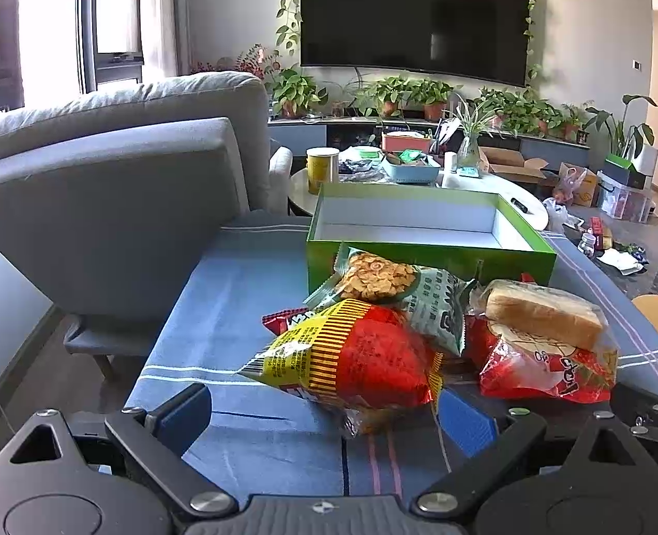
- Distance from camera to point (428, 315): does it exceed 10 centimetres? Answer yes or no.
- yes
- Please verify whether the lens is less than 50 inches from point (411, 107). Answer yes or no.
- no
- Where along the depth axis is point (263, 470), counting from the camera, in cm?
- around 22.2 centimetres
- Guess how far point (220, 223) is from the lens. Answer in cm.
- around 56.1 centimetres
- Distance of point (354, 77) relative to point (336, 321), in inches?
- around 93.2 inches
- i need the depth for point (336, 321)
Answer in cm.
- around 24.2 centimetres
